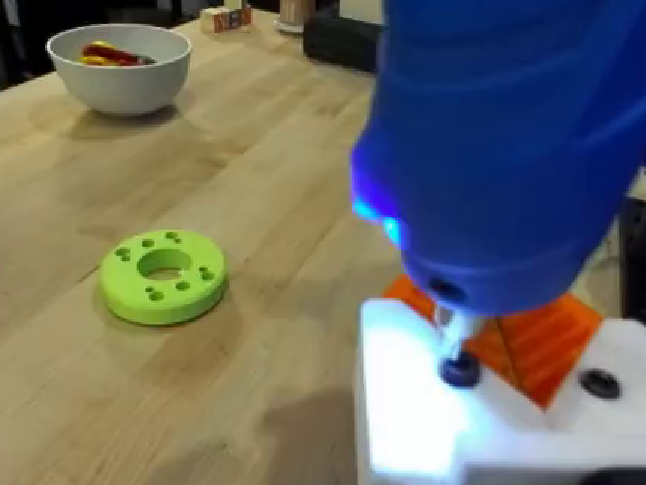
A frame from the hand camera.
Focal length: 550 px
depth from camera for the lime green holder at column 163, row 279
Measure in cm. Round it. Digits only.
41

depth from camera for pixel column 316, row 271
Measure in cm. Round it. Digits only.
44

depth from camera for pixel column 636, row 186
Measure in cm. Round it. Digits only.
60

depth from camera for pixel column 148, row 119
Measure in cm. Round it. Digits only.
63

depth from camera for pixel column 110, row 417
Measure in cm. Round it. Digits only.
32

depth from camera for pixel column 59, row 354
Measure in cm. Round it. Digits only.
35

